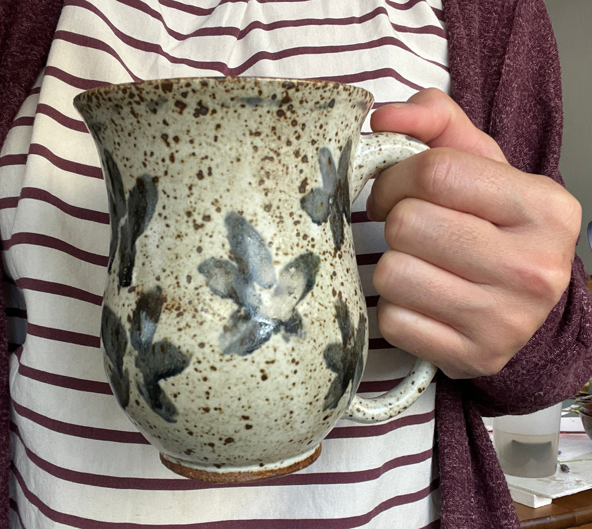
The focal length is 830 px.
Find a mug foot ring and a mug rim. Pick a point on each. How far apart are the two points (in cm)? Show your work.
Mug foot ring: at (239, 474), depth: about 26.1 cm
Mug rim: at (219, 78), depth: about 23.1 cm
Gap in the image plane: about 11.9 cm
Depth gap = 26.1 - 23.1 = 3.0 cm
Distance = sqrt(gap in the image plane^2 + depth gap^2) = sqrt(11.9^2 + 3.0^2) = 12.3 cm
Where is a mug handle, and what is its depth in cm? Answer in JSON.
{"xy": [421, 371], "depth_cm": 30.5}
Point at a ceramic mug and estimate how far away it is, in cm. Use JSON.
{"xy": [239, 266], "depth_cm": 24.4}
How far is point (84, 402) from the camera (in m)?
0.345
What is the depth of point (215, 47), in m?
0.369
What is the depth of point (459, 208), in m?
0.278
